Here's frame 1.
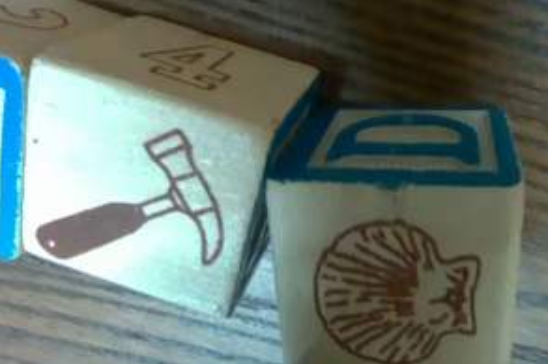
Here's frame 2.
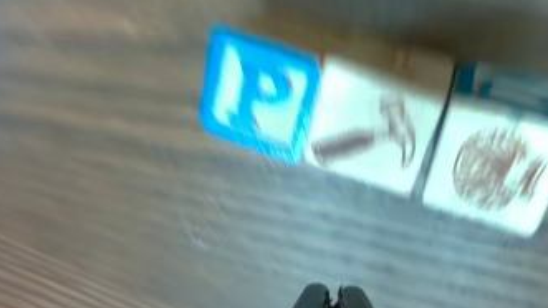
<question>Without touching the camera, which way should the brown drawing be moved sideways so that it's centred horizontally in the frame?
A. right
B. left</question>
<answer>B</answer>
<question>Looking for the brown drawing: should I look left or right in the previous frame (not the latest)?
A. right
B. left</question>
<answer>A</answer>
